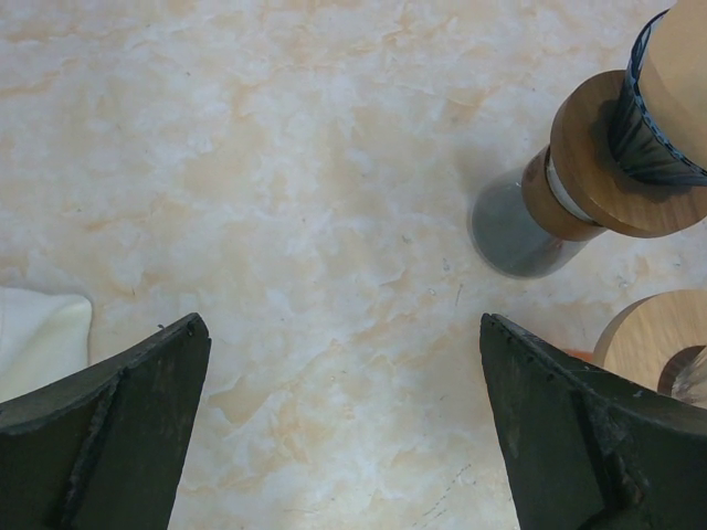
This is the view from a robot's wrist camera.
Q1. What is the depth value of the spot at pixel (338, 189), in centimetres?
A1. 39.0 centimeters.

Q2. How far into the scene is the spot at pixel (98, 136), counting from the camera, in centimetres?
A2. 37.2 centimeters.

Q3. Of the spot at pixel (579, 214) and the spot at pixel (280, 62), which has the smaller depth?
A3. The spot at pixel (579, 214).

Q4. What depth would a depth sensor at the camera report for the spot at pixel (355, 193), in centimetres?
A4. 39.1 centimeters.

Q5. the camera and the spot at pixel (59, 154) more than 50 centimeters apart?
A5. No.

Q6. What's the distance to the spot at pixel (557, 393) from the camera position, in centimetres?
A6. 9.6 centimeters.

